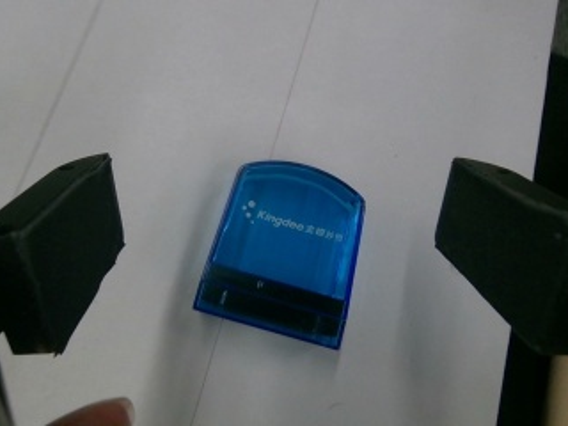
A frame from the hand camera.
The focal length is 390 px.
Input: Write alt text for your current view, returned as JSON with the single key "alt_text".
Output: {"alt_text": "Translucent blue Kingdee-branded plastic object on a pale surface, between two black gripper fingers."}
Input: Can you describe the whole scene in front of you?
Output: A translucent blue plastic object with a white Kingdee logo lies on a pale surface marked with thin lines. My two dark gripper fingers frame it on the left and right. A fingertip shows at the bottom left, and there is a dark edge along the right side.
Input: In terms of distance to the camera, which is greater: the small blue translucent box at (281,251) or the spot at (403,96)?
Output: The spot at (403,96)
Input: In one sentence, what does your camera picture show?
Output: It shows a small see-through blue plastic item with Kingdee branding lying on a whitish surface between two dark gripper fingers.
